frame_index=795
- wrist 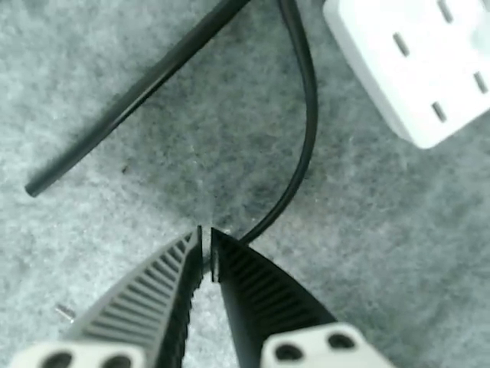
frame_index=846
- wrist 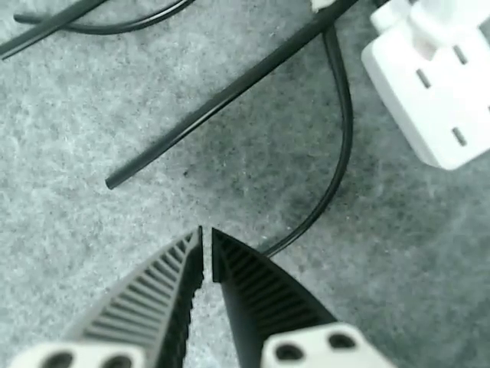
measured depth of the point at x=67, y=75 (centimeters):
15.7
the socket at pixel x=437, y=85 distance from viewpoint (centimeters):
10.8
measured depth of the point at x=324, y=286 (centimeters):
14.3
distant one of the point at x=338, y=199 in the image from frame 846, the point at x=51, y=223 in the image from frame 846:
point at x=51, y=223 in the image from frame 846
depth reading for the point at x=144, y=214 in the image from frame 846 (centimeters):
15.6
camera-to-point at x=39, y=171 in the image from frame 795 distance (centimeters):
12.7
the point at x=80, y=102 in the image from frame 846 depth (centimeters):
15.7
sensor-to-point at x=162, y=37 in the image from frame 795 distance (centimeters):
11.1
